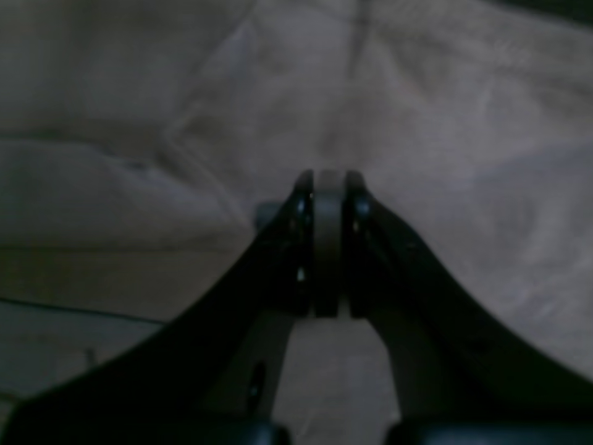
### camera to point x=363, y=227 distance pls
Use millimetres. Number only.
87

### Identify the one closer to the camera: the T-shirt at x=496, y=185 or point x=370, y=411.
T-shirt at x=496, y=185

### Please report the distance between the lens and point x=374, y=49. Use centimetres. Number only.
12.0

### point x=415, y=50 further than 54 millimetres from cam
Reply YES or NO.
YES

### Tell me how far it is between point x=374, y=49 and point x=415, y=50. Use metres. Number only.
0.015

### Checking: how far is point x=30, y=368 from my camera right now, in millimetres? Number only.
151

